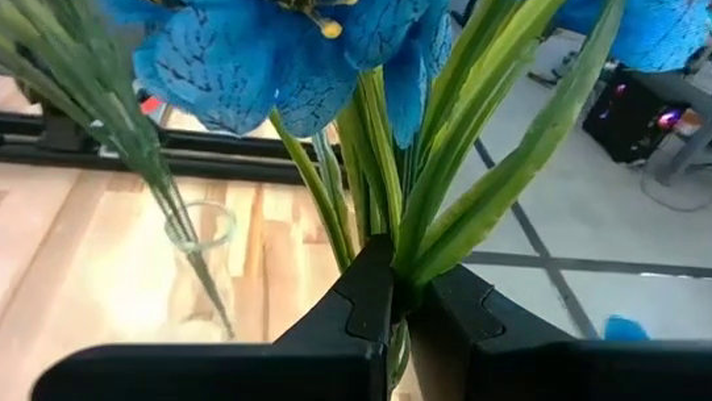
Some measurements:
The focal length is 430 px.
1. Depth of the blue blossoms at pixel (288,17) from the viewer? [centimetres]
7.0
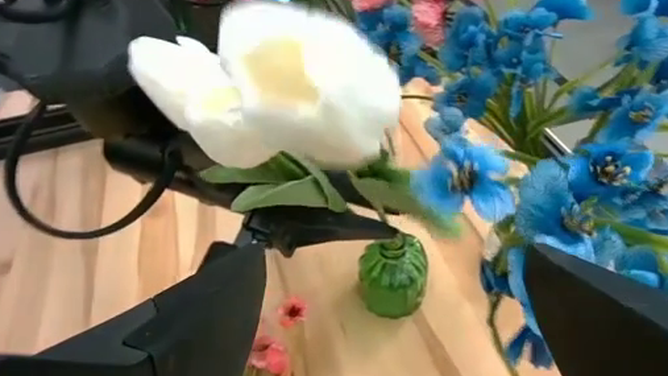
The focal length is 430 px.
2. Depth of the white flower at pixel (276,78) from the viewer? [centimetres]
16.0
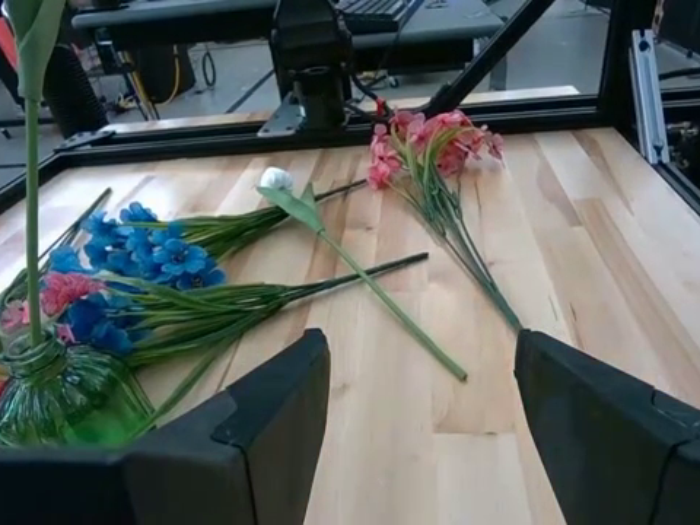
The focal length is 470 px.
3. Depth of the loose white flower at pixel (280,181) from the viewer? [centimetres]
47.8
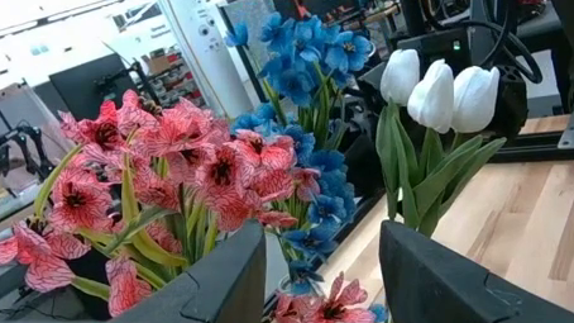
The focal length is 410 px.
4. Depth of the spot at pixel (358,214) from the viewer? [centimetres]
74.6
